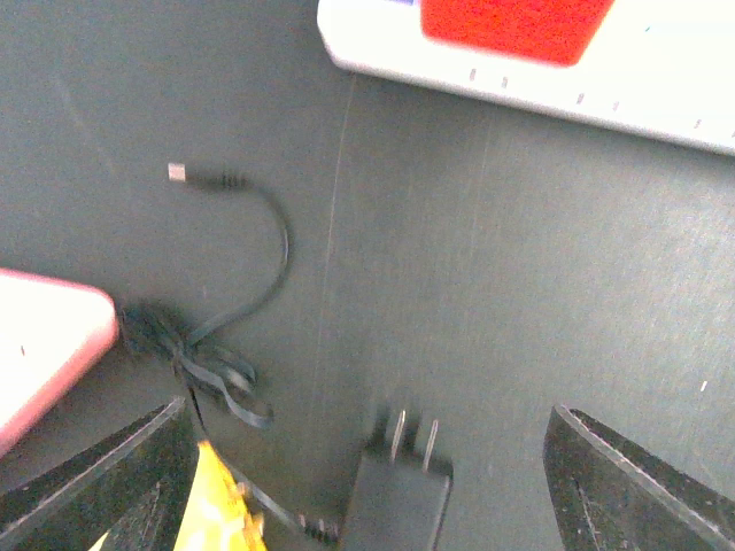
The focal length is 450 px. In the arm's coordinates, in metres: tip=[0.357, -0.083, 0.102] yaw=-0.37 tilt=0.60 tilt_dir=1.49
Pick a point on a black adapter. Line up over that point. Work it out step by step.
Black adapter: at (402, 490)
Spot straight below the gripper: (415, 388)
Offset right in the picture ≈ -0.001 m
Offset up in the picture ≈ -0.033 m
Picture right, in the arm's axes = (cos(yaw), sin(yaw)) = (cos(-0.37), sin(-0.37)) = (0.932, -0.362)
Picture up, in the arm's axes = (-sin(yaw), cos(yaw)) = (0.362, 0.932)
Move = offset right * picture right + offset up * picture up = -0.001 * (0.932, -0.362) + (-0.033) * (0.362, 0.932) = (-0.013, -0.030) m
Target = tip + move = (0.357, -0.083) + (-0.013, -0.030) = (0.344, -0.113) m
Length of the move = sqrt((-0.013)^2 + (-0.030)^2) = 0.033 m
Lined up already (within 0.02 m)? 0.033 >= 0.02, so no
